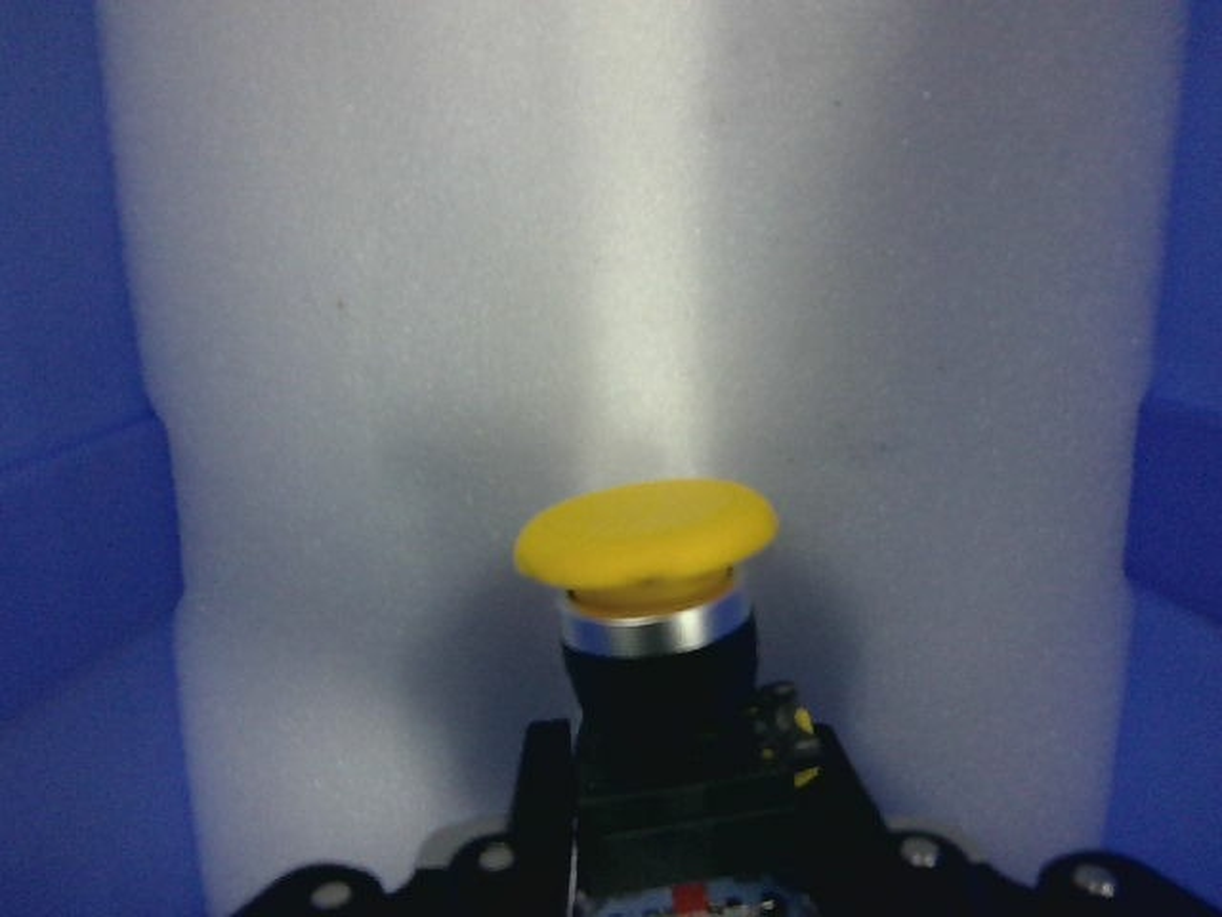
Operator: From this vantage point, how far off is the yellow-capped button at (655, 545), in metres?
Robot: About 0.131 m.
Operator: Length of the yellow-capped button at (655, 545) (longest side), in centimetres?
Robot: About 4.1 cm.
